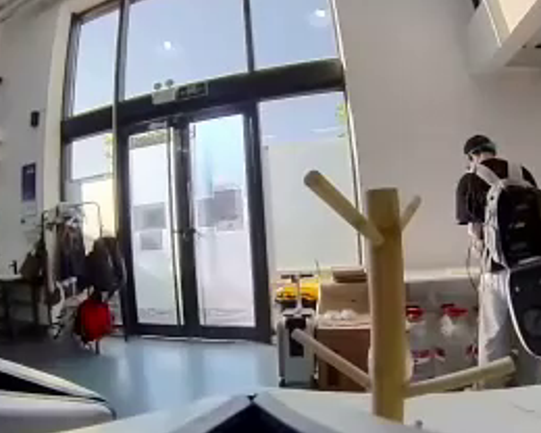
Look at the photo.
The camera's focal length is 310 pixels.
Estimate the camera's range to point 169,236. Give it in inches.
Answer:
Approximately 126.0 inches.
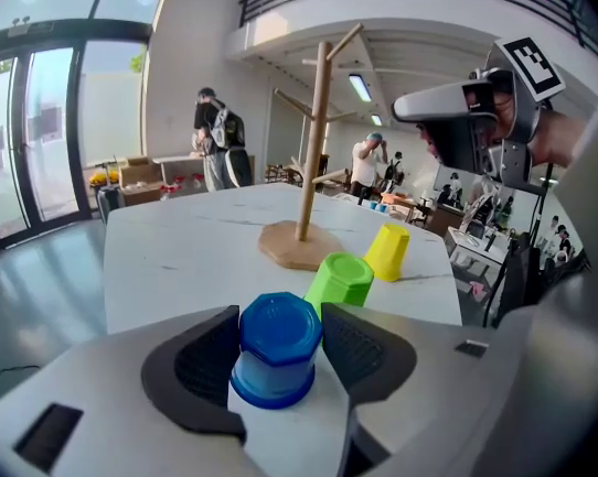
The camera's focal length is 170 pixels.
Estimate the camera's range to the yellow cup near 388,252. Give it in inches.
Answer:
Approximately 9.5 inches.
